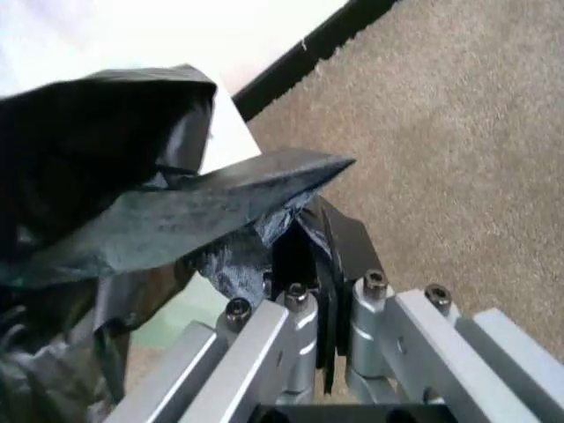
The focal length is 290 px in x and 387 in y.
(1) I'd like the distance from the camera to pixel 178,45. In cm, please.
Solution: Approximately 44.6cm.
(2) Are the camera and pixel 405,247 separated by more than 60cm? Write 1 for yes and 0 for no.
Solution: 0
(3) distance from camera to pixel 362,20? In cm, please.
Solution: Approximately 49.1cm.
(4) Range to pixel 448,354? In cm, please.
Solution: Approximately 6.3cm.
(5) How far away from the viewer does pixel 408,261 sit? In cm, please.
Solution: Approximately 36.1cm.
